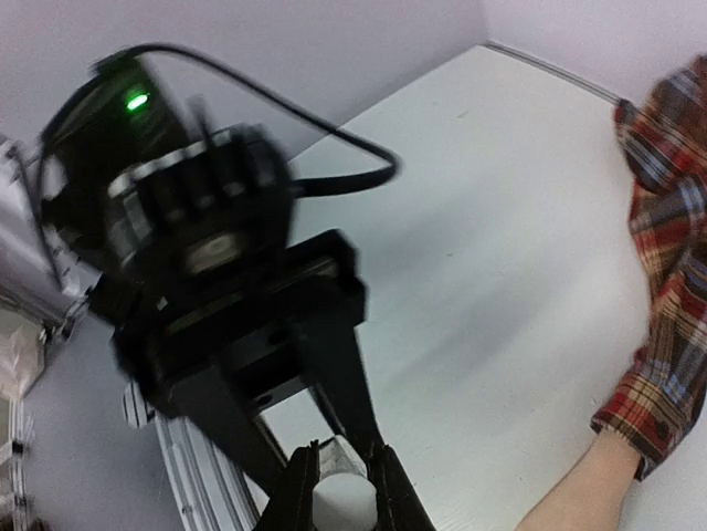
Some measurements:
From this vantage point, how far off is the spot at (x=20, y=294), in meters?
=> 0.528 m.
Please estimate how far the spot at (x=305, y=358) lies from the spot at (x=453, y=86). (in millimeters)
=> 612 mm.
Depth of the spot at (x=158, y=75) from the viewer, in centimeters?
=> 45.9 cm.
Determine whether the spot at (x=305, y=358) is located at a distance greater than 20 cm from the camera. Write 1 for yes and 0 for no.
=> 0
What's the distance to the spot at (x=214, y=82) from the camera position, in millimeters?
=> 505 mm.
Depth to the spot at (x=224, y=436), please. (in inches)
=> 4.3 in.
